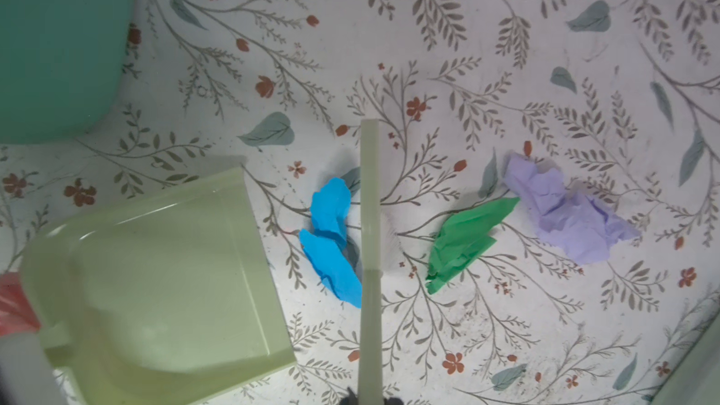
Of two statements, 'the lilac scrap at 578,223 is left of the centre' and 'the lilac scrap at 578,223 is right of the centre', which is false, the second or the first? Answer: The first
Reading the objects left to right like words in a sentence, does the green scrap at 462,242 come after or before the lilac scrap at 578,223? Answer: Before
